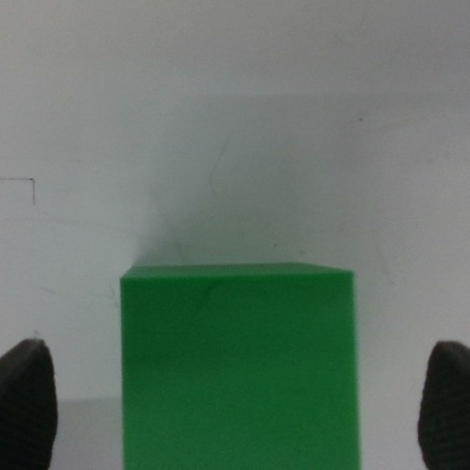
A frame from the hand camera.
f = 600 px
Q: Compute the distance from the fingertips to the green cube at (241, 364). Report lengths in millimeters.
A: 13 millimetres
